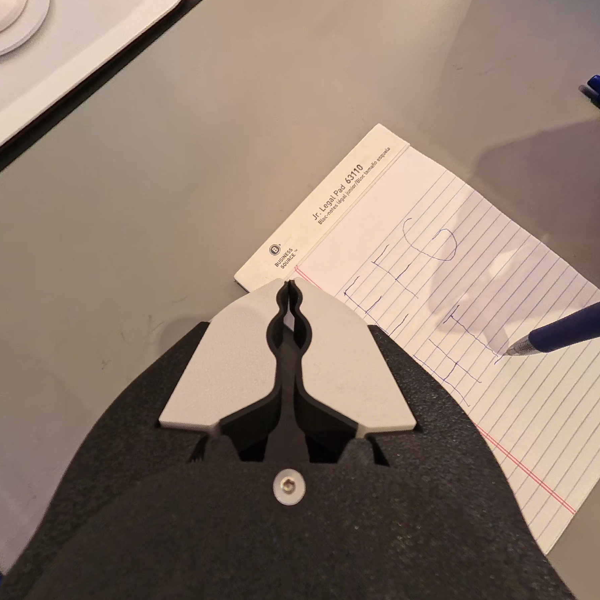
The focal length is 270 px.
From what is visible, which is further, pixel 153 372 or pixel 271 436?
pixel 271 436

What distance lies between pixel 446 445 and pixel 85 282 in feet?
0.59

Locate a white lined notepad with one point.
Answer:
(457,289)

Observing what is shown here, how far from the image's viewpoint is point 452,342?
0.15 meters

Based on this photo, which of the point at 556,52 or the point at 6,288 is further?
the point at 556,52

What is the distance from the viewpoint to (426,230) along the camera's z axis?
0.510ft

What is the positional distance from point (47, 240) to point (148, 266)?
60 millimetres

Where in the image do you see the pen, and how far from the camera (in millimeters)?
(561, 331), 116 millimeters

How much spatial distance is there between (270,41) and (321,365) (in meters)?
0.21

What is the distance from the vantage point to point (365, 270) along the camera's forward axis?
151 millimetres

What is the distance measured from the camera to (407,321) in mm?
147

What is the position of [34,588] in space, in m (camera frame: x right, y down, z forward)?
(-0.038, 0.041, 0.038)

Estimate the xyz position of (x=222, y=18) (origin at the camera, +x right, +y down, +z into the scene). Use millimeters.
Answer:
(-51, -185, 174)

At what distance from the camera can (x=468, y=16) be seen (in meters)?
0.18

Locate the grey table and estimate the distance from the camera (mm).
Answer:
[145, 220], 152 mm

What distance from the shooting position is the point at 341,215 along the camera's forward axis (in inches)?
6.12

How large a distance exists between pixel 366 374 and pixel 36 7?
0.943 feet

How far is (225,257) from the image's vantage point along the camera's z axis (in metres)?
0.15

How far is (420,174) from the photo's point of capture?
0.527 ft

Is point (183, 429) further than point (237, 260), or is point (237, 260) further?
point (237, 260)
